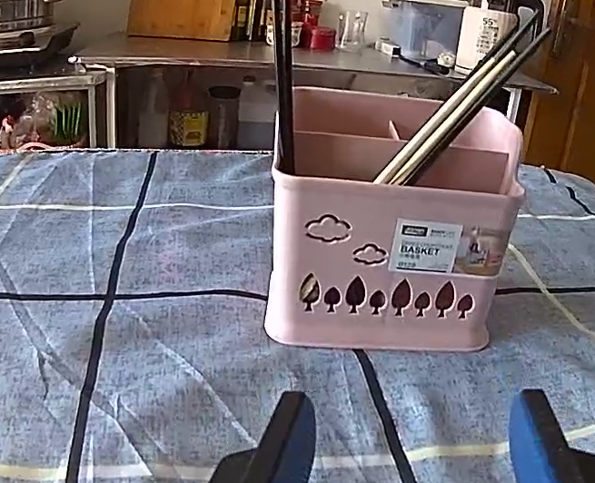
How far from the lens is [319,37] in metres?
1.509

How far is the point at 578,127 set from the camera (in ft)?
4.843

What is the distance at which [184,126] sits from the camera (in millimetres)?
1551

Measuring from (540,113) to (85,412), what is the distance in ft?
4.861

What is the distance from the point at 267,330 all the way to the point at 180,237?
132 millimetres

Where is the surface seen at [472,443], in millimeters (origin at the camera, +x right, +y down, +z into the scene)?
(88, 106, 267)

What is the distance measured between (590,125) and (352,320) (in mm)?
1465

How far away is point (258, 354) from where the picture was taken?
32.4cm

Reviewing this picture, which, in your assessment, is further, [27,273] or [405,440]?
[27,273]

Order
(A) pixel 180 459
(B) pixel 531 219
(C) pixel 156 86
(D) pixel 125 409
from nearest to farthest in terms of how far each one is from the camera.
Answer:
(A) pixel 180 459 → (D) pixel 125 409 → (B) pixel 531 219 → (C) pixel 156 86

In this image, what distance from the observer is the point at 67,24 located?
1.361m

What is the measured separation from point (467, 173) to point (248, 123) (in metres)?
1.300

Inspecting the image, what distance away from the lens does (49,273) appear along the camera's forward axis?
0.386 metres

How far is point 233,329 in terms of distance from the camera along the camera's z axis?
34.9 centimetres

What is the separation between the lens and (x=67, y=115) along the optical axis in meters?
1.238

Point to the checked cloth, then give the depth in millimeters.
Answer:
(54, 382), 289 millimeters

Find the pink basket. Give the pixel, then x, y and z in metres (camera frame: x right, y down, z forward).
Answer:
[395, 246], at (0.055, 0.003, 0.314)

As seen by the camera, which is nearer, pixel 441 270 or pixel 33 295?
pixel 441 270

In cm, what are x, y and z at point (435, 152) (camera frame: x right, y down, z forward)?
(7.3, -4.8, 29.0)
